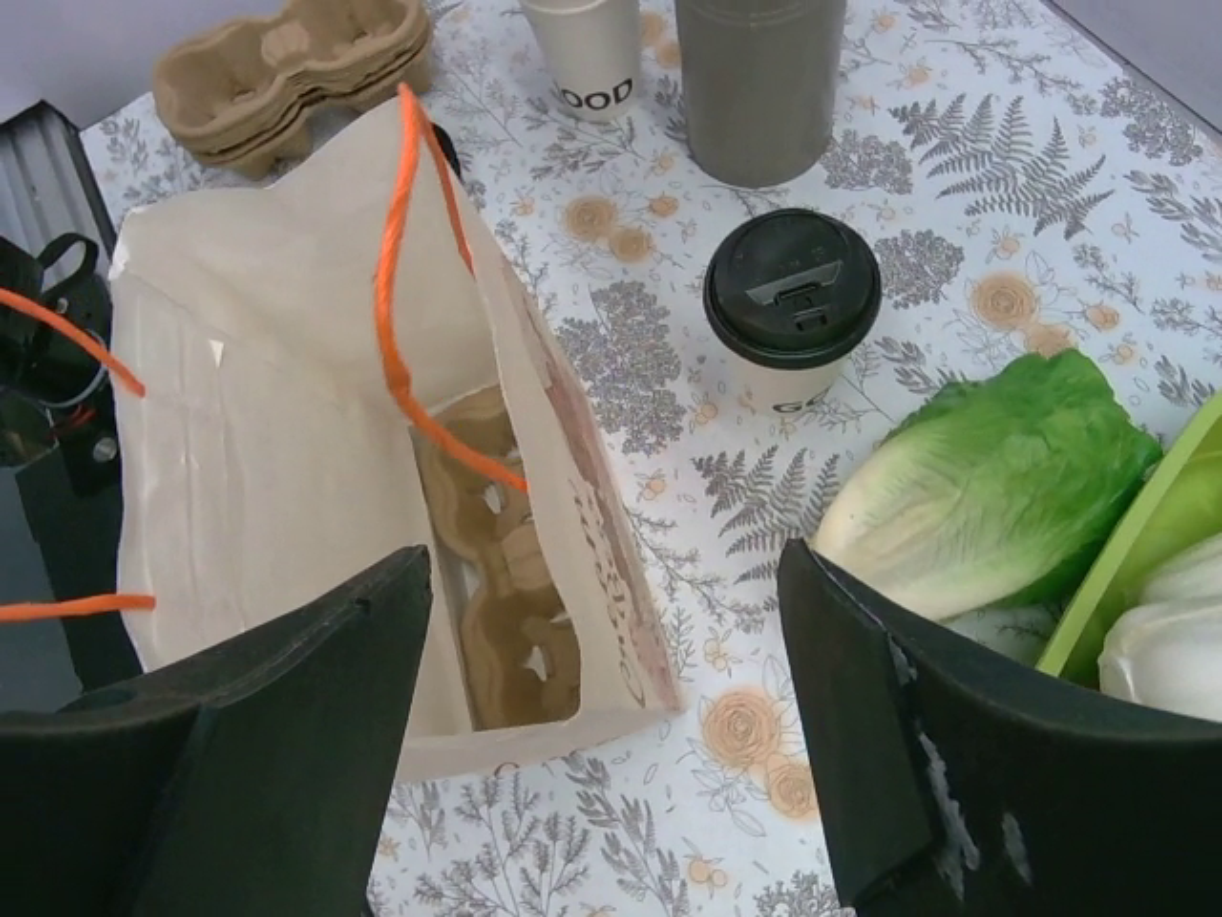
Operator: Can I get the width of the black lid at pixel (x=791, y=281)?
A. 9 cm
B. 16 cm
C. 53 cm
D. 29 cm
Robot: A
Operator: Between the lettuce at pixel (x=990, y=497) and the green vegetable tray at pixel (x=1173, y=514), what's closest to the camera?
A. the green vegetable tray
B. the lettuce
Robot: B
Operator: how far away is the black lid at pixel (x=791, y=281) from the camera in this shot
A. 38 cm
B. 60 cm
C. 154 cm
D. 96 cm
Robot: A
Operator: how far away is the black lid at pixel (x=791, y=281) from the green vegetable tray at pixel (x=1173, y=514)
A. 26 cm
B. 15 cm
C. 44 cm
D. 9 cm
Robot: A
